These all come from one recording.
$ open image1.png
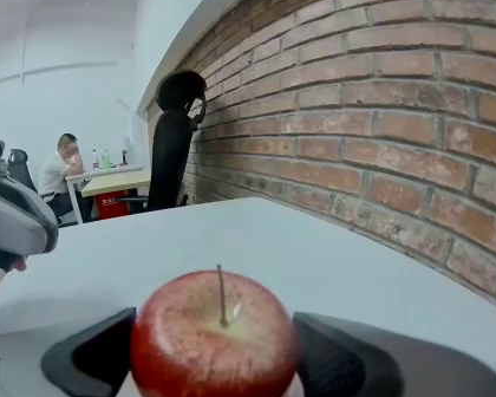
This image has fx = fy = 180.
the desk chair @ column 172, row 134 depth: 50 centimeters
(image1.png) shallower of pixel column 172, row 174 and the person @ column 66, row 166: pixel column 172, row 174
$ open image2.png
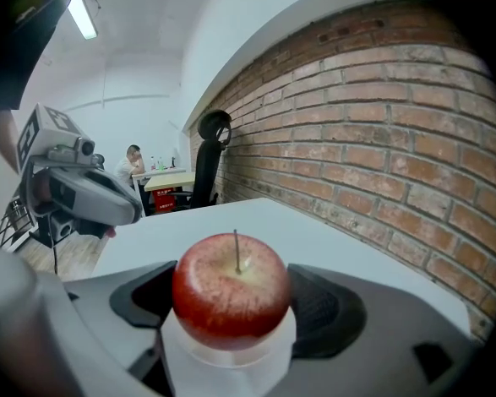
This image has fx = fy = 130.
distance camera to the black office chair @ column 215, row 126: 62 centimeters
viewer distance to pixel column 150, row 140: 171 centimeters
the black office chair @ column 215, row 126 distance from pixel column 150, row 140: 192 centimeters
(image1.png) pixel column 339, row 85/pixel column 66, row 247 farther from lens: pixel column 339, row 85
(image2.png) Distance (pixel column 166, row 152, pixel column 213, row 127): 185 centimeters
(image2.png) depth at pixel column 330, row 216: 37 centimeters
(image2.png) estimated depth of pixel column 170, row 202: 177 centimeters
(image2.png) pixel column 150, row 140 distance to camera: 172 centimeters
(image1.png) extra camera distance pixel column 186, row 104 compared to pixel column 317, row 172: 22 centimeters
